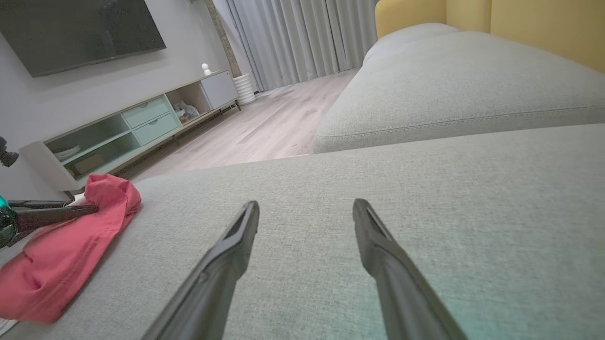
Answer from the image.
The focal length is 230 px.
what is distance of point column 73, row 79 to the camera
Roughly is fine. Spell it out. sixty-seven inches
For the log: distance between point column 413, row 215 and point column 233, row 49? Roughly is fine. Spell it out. one hundred fifty inches
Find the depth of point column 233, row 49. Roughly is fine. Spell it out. one hundred twenty-eight inches
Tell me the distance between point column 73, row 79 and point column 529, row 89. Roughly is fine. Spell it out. one hundred three inches
